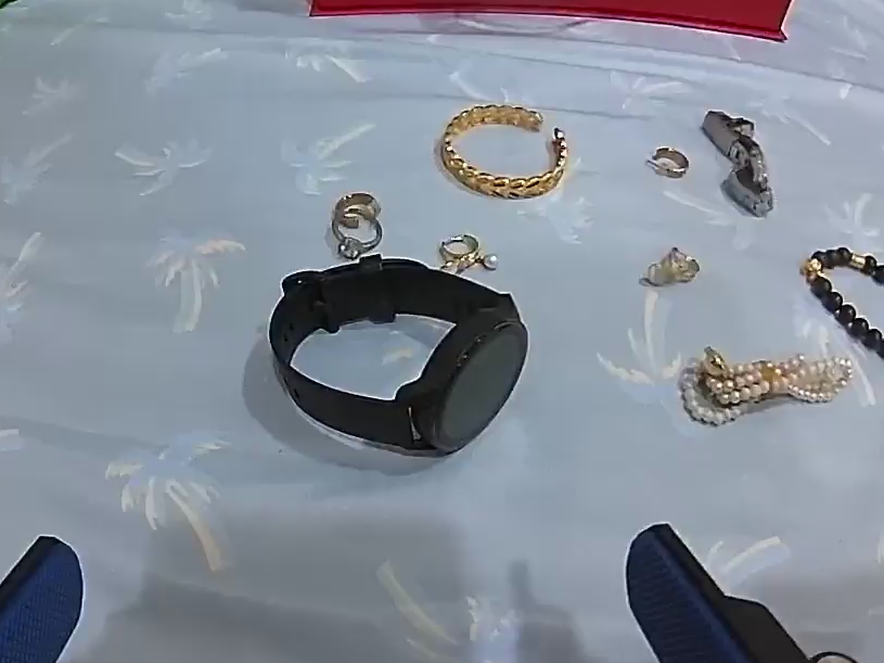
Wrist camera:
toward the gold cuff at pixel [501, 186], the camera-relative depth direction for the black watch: farther
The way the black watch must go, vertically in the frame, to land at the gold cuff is up.
